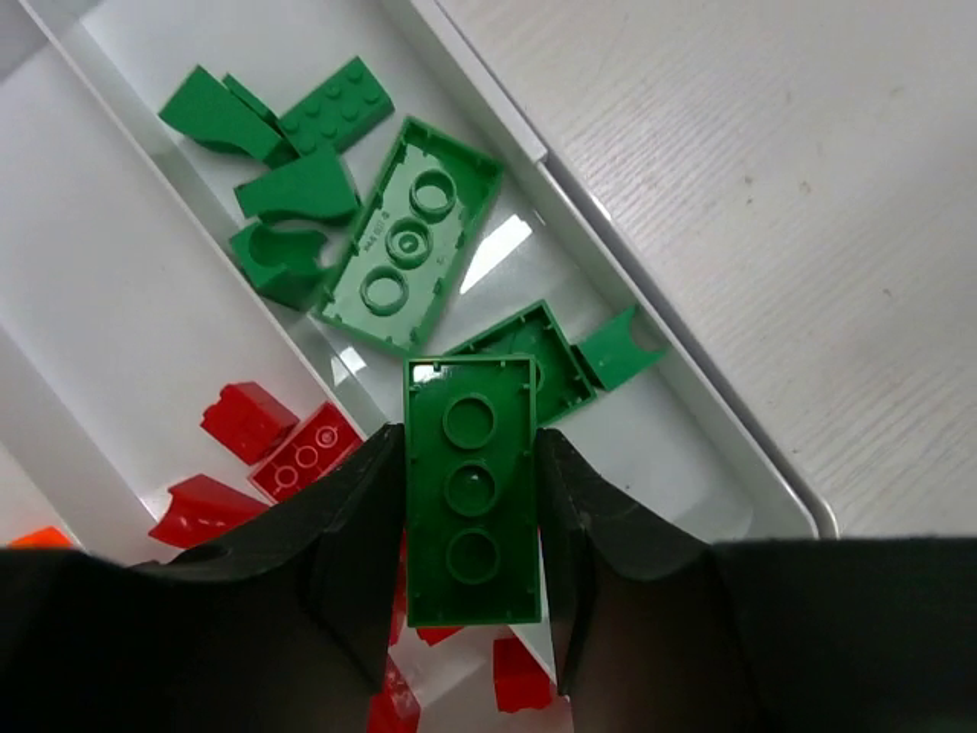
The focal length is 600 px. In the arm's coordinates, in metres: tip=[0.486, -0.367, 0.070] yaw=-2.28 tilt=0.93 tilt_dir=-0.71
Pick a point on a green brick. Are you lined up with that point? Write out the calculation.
Green brick: pixel (469, 405)
Where the gripper would land if lowered vertically: (469, 440)
Gap right in the picture ≈ 0.000 m
Gap up in the picture ≈ 0.009 m
Picture right, in the arm's axes = (cos(yaw), sin(yaw)) = (cos(-2.28), sin(-2.28)) = (-0.651, -0.759)
Picture up, in the arm's axes = (-sin(yaw), cos(yaw)) = (0.759, -0.651)
Move = gap right × picture right + gap up × picture up = 0.000 × (-0.651, -0.759) + 0.009 × (0.759, -0.651) = (0.007, -0.006) m
Goal = tip + move = (0.486, -0.367) + (0.007, -0.006) = (0.493, -0.373) m
Distance to move = √(0.007² + (-0.006)²) = 0.009 m
Lined up (within 0.02 m)? 0.009 < 0.02, so yes
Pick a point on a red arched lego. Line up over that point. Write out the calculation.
Red arched lego: pixel (208, 507)
Where the gripper would land if lowered vertically: (469, 440)
Gap right in the picture ≈ -0.079 m
Gap up in the picture ≈ -0.022 m
Picture right, in the arm's axes = (cos(yaw), sin(yaw)) = (cos(-2.28), sin(-2.28)) = (-0.651, -0.759)
Picture up, in the arm's axes = (-sin(yaw), cos(yaw)) = (0.759, -0.651)
Move = gap right × picture right + gap up × picture up = -0.079 × (-0.651, -0.759) + (-0.022) × (0.759, -0.651) = (0.035, 0.074) m
Goal = tip + move = (0.486, -0.367) + (0.035, 0.074) = (0.521, -0.293) m
Distance to move = √(0.035² + 0.074²) = 0.082 m
Already lined up (within 0.02 m)? 0.082 ≥ 0.02, so no
